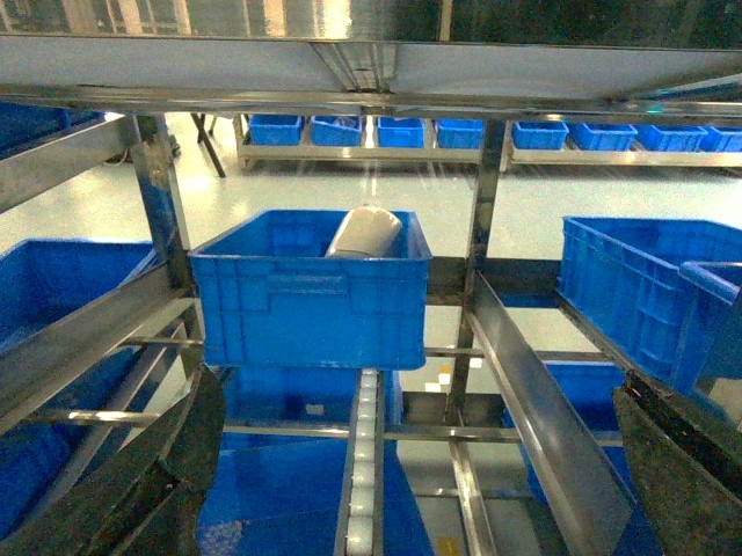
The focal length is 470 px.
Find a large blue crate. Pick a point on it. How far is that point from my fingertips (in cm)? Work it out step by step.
Where the fingertips would meet: pixel (420, 396), depth ≈ 10.0 cm
Large blue crate: pixel (284, 306), depth ≈ 62.7 cm
Forward = object depth - fingertip depth = 62.7 - 10.0 = 52.7 cm
Right of the fingertips ≈ -13.6 cm
Down from the fingertips ≈ -0.1 cm
Straight-line distance = √(forward² + right² + down²) = √(52.7² + (-13.6)² + (-0.1)²) = 54.4 cm
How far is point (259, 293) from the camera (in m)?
0.622
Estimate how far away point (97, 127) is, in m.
0.781
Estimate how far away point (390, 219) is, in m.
0.910
